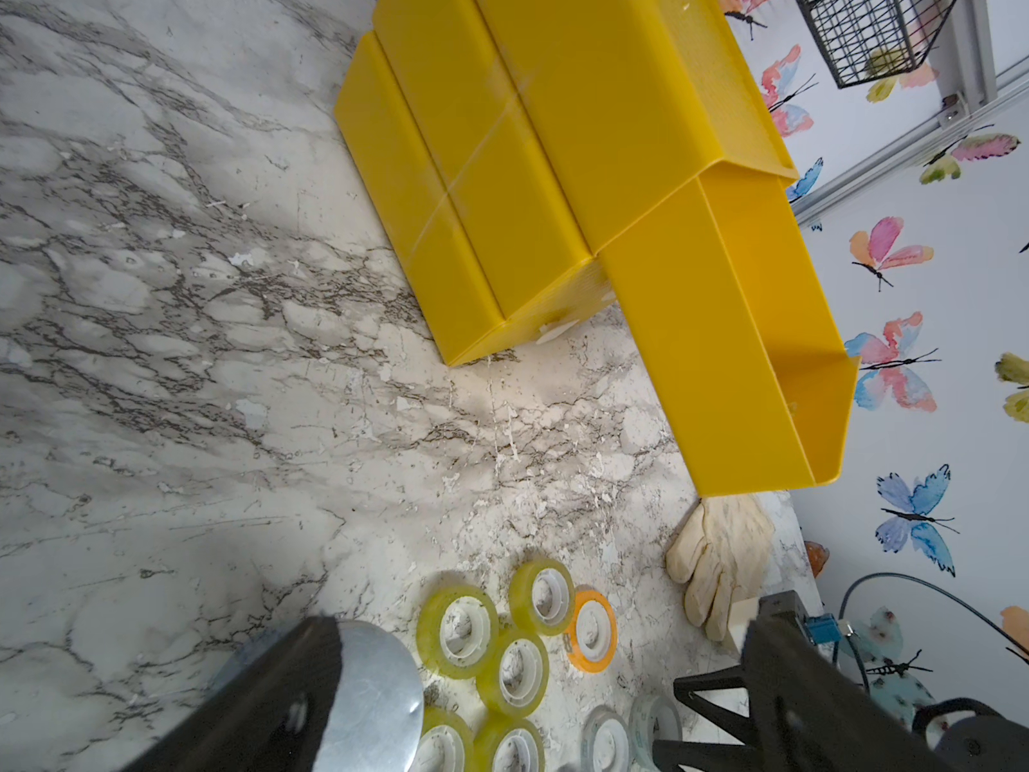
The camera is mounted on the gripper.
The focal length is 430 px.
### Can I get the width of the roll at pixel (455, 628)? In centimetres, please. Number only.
4.9

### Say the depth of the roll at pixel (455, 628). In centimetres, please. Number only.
26.5

